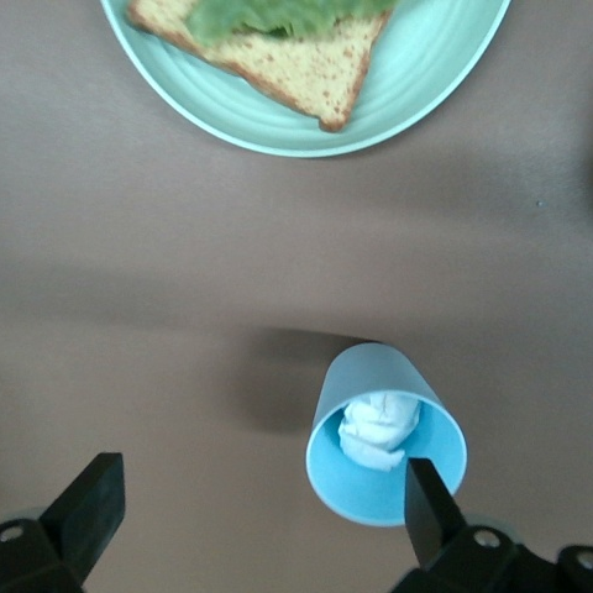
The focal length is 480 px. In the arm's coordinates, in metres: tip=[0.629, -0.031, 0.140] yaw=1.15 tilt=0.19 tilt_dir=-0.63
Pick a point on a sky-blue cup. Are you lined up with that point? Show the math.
Sky-blue cup: at (363, 494)
Going straight down, the gripper lands at: (287, 338)
Gap right in the image: about 0.043 m
Gap up in the image: about -0.069 m
Image right, in the arm's axes = (cos(yaw), sin(yaw)) = (cos(1.15), sin(1.15)) = (0.408, 0.913)
Image up, in the arm's axes = (-sin(yaw), cos(yaw)) = (-0.913, 0.408)
Move = gap right * image right + gap up * image up = 0.043 * (0.408, 0.913) + (-0.069) * (-0.913, 0.408) = (0.081, 0.011) m
Goal = tip + move = (0.629, -0.031) + (0.081, 0.011) = (0.710, -0.020) m
Length of the move = sqrt(0.081^2 + 0.011^2) = 0.082 m
Lined up (within 0.02 m)? 0.082 >= 0.02, so no
